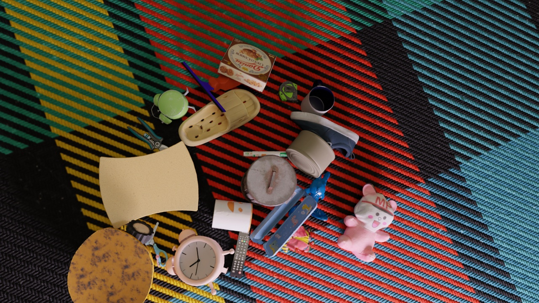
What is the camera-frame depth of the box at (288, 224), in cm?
108.6
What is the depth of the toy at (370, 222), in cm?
115.3
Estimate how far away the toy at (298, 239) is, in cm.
113.3
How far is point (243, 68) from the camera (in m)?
1.133
